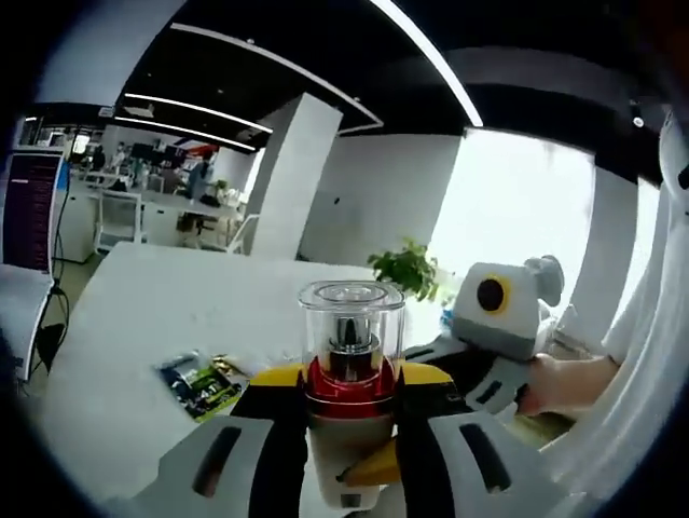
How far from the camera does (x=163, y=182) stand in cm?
296.6

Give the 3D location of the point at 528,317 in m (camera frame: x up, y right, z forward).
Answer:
(-0.037, 0.115, 0.105)

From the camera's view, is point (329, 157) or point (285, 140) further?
point (329, 157)

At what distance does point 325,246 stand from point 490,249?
101.09 inches

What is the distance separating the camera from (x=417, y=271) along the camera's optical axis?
1062mm

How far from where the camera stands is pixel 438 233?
2.60m

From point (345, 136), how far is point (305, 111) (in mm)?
1412

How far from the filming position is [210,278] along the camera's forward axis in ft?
2.50

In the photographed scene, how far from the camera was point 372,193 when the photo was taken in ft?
10.68

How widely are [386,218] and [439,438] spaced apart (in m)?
3.12

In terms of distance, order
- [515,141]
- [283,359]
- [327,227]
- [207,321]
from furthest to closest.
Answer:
1. [327,227]
2. [515,141]
3. [207,321]
4. [283,359]

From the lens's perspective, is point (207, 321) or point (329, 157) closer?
point (207, 321)

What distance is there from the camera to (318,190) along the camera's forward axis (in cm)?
412.2

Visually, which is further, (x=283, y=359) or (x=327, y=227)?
(x=327, y=227)

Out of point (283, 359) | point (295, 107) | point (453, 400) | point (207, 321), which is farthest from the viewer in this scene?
point (295, 107)

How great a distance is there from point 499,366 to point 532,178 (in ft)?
8.81

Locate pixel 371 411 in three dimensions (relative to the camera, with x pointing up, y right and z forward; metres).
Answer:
(-0.061, 0.010, 0.076)

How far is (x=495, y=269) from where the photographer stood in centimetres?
13.2

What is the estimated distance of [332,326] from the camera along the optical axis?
79mm

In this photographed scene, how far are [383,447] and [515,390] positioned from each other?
9.8cm

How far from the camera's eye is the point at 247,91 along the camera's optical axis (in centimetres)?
289.1

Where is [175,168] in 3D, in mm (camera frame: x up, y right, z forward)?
(1841, -3498, 3465)

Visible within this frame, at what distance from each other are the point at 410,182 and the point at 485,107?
1479mm
